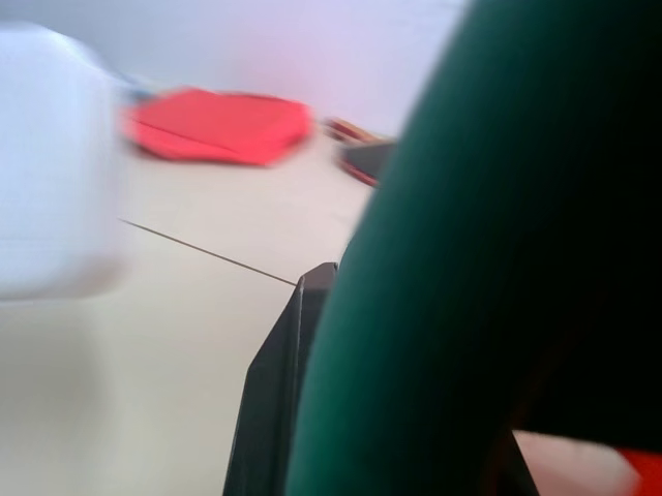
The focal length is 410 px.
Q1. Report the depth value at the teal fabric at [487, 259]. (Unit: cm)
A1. The depth is 5.6 cm.

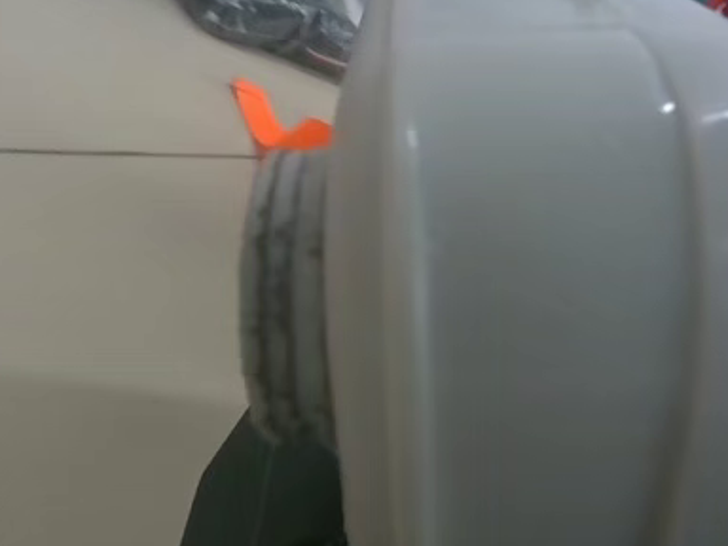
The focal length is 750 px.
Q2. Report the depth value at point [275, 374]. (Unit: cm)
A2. The depth is 5.7 cm.

